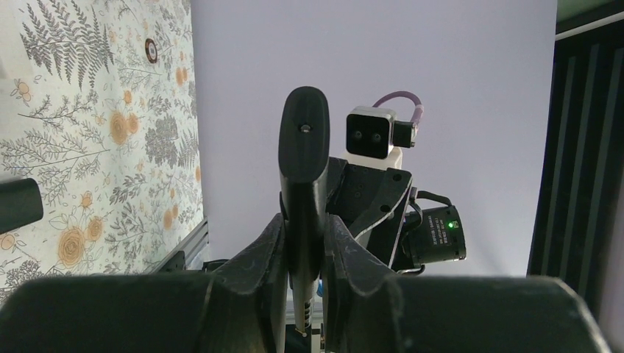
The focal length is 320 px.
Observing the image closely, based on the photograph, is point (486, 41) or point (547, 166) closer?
point (486, 41)

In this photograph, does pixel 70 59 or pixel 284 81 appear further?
pixel 284 81

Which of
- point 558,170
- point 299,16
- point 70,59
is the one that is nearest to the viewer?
point 70,59

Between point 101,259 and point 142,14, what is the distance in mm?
385

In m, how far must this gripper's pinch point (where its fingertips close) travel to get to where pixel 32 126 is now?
0.301

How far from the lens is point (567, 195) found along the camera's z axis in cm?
208.5

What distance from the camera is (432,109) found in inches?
33.38

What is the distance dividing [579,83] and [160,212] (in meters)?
2.536

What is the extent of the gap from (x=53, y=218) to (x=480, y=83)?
0.929 metres

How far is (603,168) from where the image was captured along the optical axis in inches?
72.48

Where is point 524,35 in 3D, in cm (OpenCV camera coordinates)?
(55.2, -37.8, 81.9)

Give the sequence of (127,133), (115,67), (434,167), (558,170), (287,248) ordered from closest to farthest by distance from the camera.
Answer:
(287,248) → (115,67) → (127,133) → (434,167) → (558,170)

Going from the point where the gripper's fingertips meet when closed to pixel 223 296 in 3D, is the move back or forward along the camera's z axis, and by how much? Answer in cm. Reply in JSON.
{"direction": "back", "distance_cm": 11.0}

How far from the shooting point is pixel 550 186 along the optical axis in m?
2.227

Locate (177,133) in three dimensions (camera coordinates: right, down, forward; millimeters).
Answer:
(-284, -97, 660)

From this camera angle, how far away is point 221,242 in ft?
2.900

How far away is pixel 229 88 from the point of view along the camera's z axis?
2.680ft

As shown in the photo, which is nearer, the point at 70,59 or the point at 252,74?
the point at 70,59

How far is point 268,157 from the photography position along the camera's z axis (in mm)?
852

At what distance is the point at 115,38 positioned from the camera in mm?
430

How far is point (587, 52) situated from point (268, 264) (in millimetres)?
2633

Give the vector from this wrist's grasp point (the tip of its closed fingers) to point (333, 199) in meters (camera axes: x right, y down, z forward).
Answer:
(0.019, -0.002, 0.115)

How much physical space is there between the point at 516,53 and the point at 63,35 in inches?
37.75

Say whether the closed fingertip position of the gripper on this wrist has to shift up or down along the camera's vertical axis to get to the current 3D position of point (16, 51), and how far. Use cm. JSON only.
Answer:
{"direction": "up", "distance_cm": 11.9}

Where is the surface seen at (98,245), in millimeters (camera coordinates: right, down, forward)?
(-263, 81, 383)

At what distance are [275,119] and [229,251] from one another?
389 millimetres

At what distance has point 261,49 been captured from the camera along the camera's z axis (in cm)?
80.7
